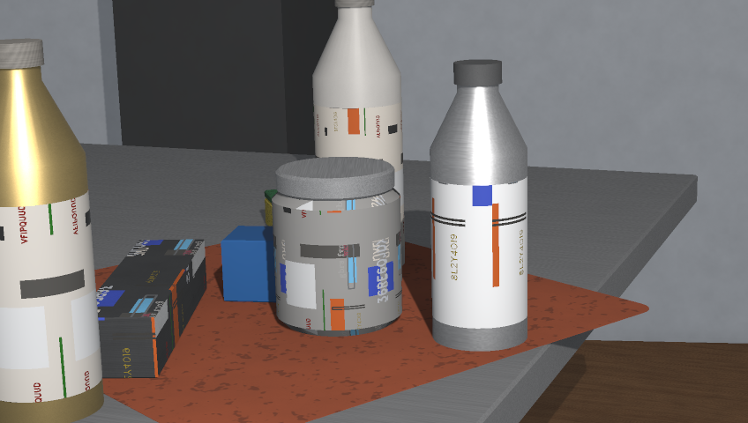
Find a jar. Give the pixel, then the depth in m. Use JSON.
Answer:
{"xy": [337, 246], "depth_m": 0.848}

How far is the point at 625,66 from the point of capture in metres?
3.103

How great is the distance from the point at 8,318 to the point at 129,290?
0.463 feet

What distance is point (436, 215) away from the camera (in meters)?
0.830

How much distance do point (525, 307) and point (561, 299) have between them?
0.100m

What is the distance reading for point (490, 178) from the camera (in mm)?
807

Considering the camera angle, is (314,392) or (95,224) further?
(95,224)

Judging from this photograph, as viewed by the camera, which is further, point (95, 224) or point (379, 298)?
point (95, 224)

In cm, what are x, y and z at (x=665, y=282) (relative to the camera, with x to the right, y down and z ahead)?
(70.3, 17.1, 320.4)

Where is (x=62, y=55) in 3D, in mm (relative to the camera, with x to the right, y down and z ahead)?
(-773, -386, 3294)

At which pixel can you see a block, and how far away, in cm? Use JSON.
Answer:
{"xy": [249, 264], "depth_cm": 94.2}

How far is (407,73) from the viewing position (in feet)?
10.433

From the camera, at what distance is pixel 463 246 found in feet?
2.686

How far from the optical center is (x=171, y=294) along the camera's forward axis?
84.5cm

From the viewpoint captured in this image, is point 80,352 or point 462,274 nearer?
point 80,352

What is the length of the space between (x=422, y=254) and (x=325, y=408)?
340 millimetres

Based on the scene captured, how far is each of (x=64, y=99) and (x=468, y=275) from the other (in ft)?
8.695

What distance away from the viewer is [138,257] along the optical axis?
92.8 cm

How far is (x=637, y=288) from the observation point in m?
3.217
